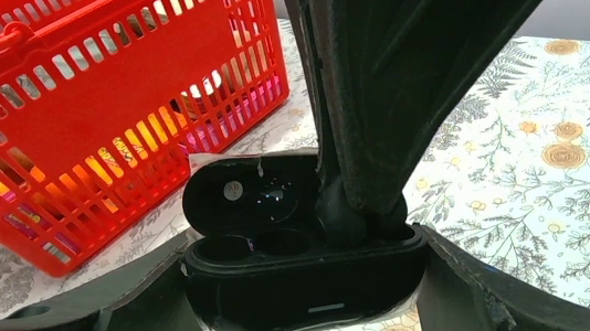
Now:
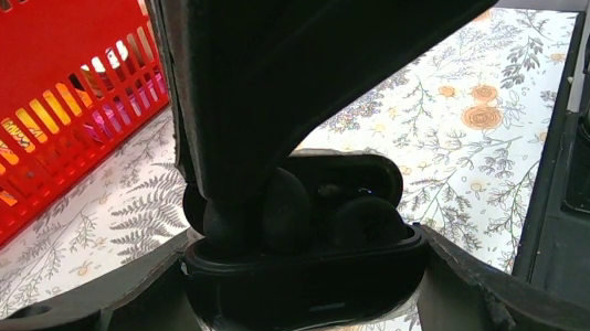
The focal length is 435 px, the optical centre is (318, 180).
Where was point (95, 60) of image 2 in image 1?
[193, 86]
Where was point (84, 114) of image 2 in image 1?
[179, 134]
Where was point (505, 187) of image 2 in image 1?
[586, 230]
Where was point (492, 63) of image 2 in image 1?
[578, 99]
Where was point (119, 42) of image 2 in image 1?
[215, 71]
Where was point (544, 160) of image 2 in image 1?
out of view
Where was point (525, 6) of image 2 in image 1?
out of view
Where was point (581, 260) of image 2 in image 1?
out of view
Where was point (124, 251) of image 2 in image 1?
hidden
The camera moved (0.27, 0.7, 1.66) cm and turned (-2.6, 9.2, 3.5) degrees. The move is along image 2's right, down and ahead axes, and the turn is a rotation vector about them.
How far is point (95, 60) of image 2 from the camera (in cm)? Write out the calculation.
Match in image 1: (193, 86)
Lens distortion: small
Without the rotation = (193, 86) rotated by (2.6, -9.2, -3.5) degrees = (104, 69)
Disparity in x = 104 - 95 = 9 px, too small to triangulate
Depth ≈ 45.3 cm
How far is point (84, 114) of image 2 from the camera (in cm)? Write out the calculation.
Match in image 1: (179, 134)
Lens distortion: small
Without the rotation = (179, 134) rotated by (2.6, -9.2, -3.5) degrees = (93, 121)
Disparity in x = 93 - 84 = 9 px, too small to triangulate
Depth ≈ 45.8 cm
